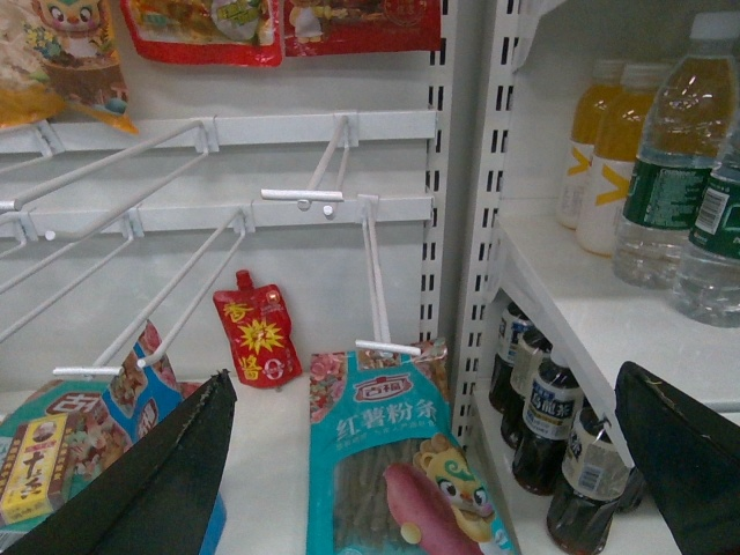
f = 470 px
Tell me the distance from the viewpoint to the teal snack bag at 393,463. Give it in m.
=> Approximately 0.498 meters
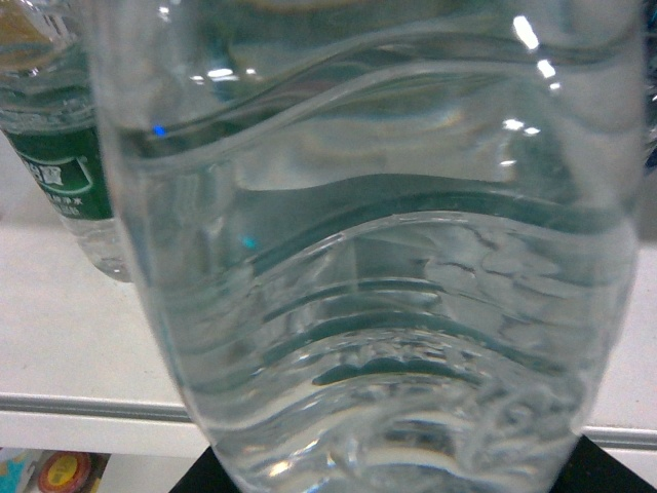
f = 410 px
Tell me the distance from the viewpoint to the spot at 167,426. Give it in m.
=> Approximately 0.222 meters
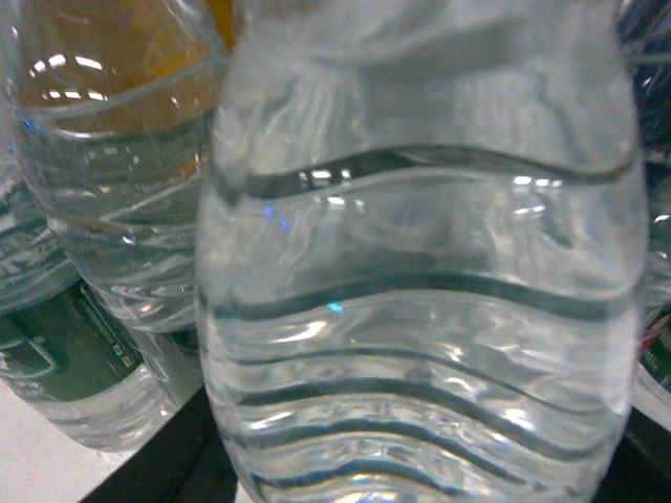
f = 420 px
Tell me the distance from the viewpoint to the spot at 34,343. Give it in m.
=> Approximately 0.134 meters
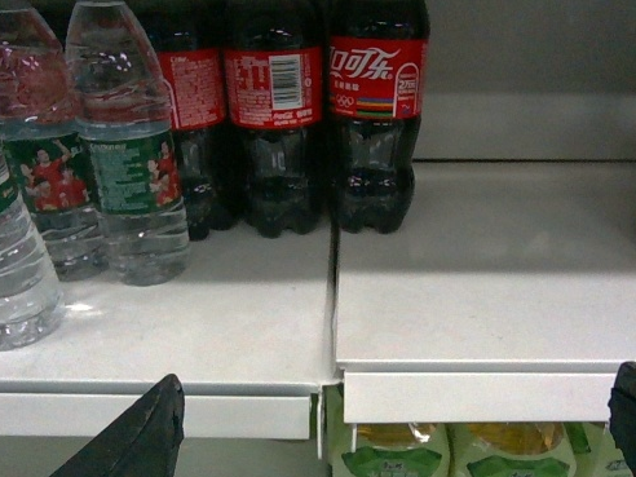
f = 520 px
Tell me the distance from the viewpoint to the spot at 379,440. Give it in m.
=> Approximately 0.384 meters
